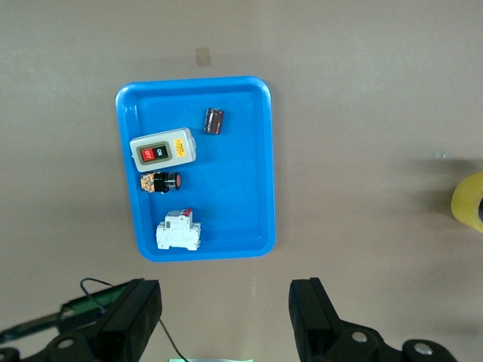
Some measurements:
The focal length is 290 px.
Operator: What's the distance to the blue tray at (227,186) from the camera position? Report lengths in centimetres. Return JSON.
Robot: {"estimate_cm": 56}
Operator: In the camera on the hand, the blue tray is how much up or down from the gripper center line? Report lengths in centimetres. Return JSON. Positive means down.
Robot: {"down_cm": -2}
